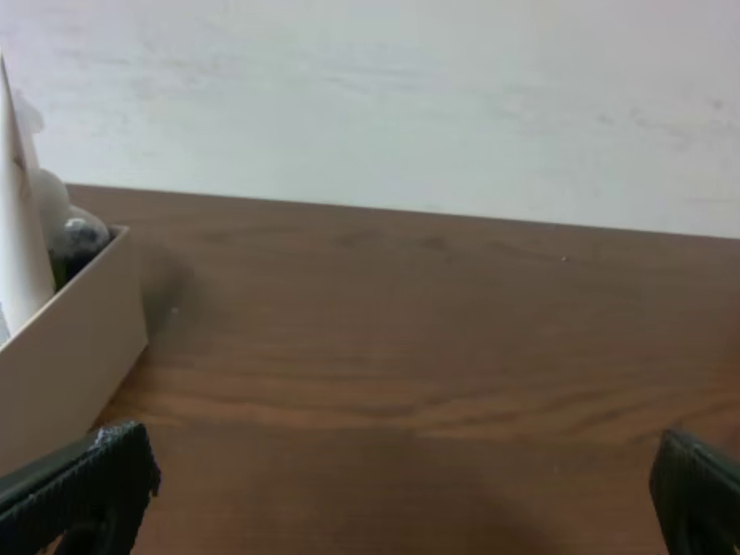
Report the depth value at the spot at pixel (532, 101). roughly 54.9 cm
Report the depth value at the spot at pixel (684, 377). roughly 39.0 cm
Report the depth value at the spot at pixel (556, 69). roughly 53.2 cm
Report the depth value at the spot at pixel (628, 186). roughly 59.7 cm
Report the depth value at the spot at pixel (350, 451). roughly 30.8 cm
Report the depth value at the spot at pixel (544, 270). roughly 52.0 cm
